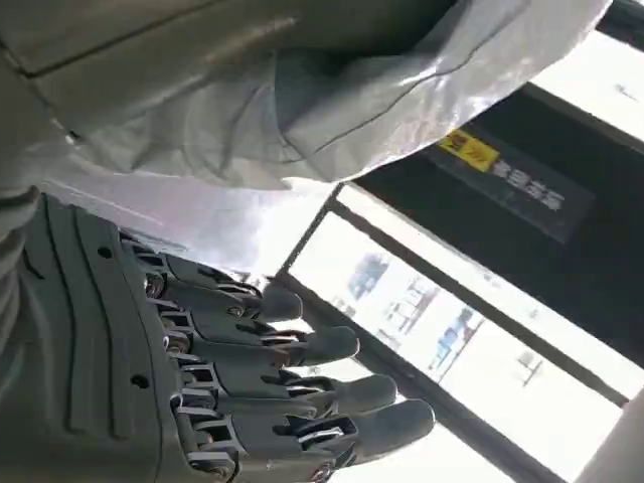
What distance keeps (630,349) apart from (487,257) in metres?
0.131

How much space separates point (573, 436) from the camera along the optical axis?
7.979 feet

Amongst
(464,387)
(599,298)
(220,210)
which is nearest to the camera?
(599,298)

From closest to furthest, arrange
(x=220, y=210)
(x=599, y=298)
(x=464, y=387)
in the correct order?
(x=599, y=298), (x=220, y=210), (x=464, y=387)

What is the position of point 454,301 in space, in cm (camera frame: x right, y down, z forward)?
(82.8, 37.6, 270.7)

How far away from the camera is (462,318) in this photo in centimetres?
268.4

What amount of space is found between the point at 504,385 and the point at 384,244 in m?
1.129

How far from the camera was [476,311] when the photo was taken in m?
2.668

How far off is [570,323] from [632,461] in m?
2.460

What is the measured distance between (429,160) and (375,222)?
98.77 inches

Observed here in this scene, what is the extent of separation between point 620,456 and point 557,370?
0.505m

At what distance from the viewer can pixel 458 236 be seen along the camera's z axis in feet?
1.254

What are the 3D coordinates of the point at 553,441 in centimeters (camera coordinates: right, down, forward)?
(134.0, 115.6, 245.7)

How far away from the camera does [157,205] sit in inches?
16.46

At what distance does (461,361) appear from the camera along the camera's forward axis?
265.6 centimetres

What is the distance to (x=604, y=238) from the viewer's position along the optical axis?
355mm

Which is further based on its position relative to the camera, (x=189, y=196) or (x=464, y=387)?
(x=464, y=387)

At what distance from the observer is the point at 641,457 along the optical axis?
83.02 inches

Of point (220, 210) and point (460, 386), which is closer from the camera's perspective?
point (220, 210)

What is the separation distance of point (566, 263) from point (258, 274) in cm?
54.6

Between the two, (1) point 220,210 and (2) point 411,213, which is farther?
(1) point 220,210

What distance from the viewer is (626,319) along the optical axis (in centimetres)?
34.2

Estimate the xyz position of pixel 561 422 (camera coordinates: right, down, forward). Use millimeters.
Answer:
(1388, 1047, 2461)
